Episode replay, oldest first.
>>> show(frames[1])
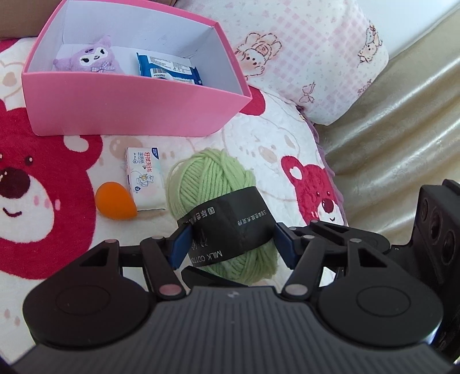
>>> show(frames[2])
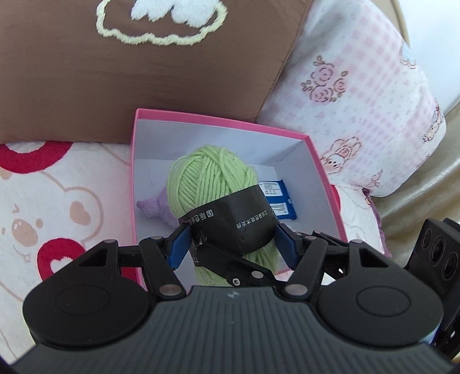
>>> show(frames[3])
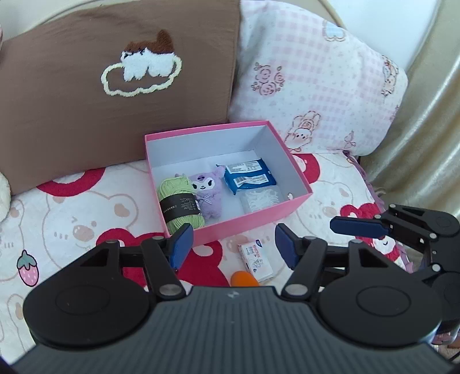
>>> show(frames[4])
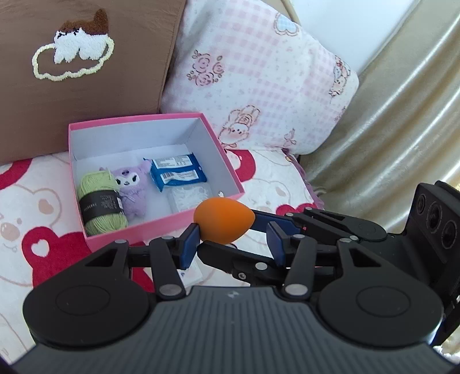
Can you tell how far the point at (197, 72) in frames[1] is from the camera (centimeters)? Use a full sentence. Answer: In camera coordinates, the point at (197, 72) in frames[1] has a depth of 38cm.
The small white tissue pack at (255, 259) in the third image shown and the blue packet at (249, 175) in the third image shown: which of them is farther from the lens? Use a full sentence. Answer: Looking at the small white tissue pack at (255, 259) in the third image shown and the blue packet at (249, 175) in the third image shown, the one further back is the blue packet.
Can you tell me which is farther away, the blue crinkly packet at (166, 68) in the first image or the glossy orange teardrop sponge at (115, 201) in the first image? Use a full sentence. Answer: Of the blue crinkly packet at (166, 68) in the first image and the glossy orange teardrop sponge at (115, 201) in the first image, the one farther from the camera is the blue crinkly packet.
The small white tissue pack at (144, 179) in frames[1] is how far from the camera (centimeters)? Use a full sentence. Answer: The estimated depth of the small white tissue pack at (144, 179) in frames[1] from the camera is 25cm.
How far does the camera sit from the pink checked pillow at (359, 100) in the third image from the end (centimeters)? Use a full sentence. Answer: The distance from the camera to the pink checked pillow at (359, 100) in the third image from the end comes out to 33cm.
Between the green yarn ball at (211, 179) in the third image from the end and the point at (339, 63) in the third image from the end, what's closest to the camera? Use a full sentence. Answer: In the depth comparison of the green yarn ball at (211, 179) in the third image from the end and the point at (339, 63) in the third image from the end, the closer one is the green yarn ball at (211, 179) in the third image from the end.
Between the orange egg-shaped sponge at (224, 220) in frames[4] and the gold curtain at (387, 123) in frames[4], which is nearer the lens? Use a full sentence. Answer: In the depth comparison of the gold curtain at (387, 123) in frames[4] and the orange egg-shaped sponge at (224, 220) in frames[4], the closer one is the orange egg-shaped sponge.
